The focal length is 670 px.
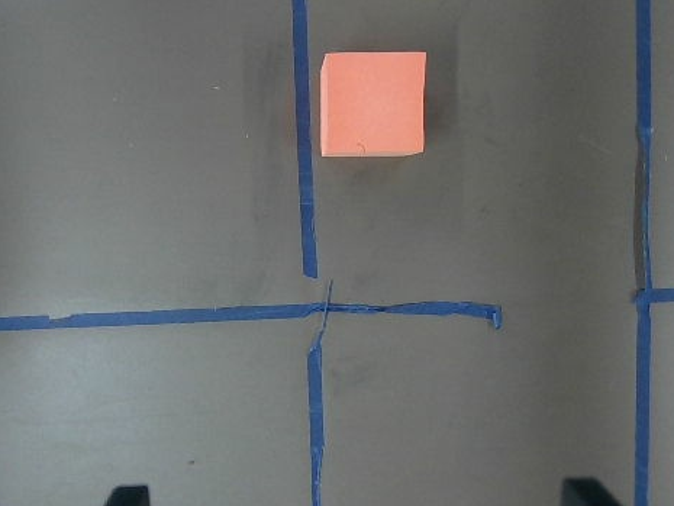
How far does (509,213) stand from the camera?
48.4cm

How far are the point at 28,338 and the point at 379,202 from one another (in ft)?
0.890

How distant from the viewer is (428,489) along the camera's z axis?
0.501 metres

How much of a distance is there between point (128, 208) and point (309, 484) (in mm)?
242

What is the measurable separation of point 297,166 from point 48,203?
17.9cm

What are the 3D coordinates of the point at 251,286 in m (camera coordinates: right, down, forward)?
(-0.061, 0.024, 0.480)

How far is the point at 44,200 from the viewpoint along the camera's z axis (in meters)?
0.467

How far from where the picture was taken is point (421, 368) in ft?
1.615

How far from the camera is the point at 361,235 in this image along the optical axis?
0.481m

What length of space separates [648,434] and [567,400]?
6.6 centimetres

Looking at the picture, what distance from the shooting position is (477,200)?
1.582 feet

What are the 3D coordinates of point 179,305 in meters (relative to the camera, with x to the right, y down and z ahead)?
(-0.114, 0.038, 0.479)

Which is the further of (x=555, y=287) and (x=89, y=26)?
(x=555, y=287)

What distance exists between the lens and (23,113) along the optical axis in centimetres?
46.0

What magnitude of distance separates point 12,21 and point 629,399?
0.515 meters

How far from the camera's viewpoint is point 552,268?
0.489 metres

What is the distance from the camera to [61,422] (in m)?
0.483

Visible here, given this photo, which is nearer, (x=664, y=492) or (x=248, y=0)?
(x=248, y=0)

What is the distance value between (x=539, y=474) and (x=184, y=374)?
10.68 inches

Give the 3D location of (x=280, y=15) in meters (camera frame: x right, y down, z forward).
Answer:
(-0.039, -0.164, 0.463)

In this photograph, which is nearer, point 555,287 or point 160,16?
point 160,16
